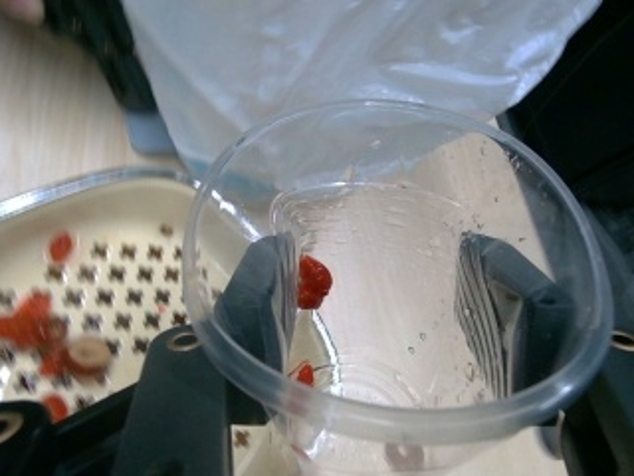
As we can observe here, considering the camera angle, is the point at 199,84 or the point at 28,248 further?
the point at 199,84

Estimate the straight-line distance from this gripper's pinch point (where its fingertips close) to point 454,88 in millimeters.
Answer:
148

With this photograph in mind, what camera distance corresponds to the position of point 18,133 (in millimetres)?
294

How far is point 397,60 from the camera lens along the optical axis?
0.205m

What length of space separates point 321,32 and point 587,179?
5.542 ft

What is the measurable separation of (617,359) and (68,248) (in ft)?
0.601

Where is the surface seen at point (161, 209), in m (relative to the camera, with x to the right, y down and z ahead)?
(-0.068, -0.013, 0.192)

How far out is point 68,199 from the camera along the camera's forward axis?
0.169 metres

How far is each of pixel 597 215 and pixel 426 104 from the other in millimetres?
2058

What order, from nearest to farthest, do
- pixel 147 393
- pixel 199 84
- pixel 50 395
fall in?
pixel 147 393, pixel 50 395, pixel 199 84

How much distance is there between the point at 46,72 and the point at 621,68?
5.307ft

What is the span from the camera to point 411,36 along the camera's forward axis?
19.5cm

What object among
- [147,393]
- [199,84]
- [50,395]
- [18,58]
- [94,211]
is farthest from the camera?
[18,58]

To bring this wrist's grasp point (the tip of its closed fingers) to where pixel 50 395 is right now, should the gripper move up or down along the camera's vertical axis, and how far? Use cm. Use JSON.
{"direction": "down", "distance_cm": 4.8}

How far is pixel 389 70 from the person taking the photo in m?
0.209

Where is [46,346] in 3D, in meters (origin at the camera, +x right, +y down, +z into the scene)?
(-0.099, 0.040, 0.161)

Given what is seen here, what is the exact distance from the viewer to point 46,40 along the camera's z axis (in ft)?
1.084

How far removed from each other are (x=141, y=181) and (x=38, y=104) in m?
0.192

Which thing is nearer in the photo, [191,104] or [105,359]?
[105,359]

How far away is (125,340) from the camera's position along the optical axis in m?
0.175

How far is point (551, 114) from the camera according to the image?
1585mm

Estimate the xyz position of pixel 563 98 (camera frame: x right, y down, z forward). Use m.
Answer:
(0.906, -0.512, 1.528)

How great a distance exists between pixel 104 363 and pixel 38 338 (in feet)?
0.080

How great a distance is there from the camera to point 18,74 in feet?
1.018

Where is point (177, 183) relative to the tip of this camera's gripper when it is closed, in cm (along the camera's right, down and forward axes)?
(-7.4, -3.2, 7.5)

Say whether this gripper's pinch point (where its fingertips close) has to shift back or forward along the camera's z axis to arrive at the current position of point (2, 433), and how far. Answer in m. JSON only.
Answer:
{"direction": "back", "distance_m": 0.056}

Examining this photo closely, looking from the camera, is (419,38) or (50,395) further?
(419,38)
